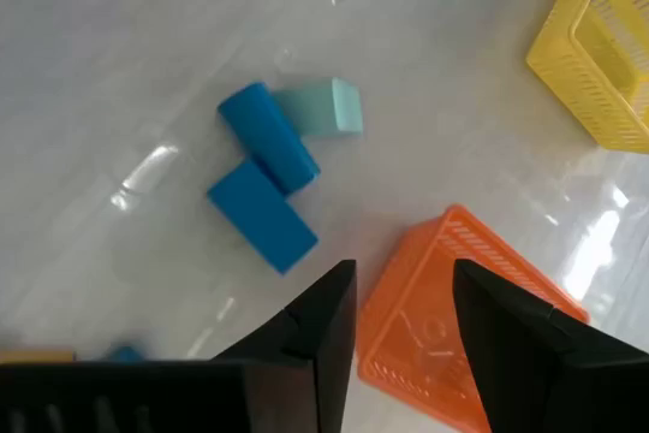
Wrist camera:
Query: Which way should the yellow basket at 618,55 slide to get farther from the centre of the photo, right or left?
[A] right
[B] left
Result: [A] right
Query: Say the yellow basket at 618,55 is blown rightward. Does it drift toward the middle or the edge of the image?
[A] the edge
[B] the middle
Result: [A] the edge
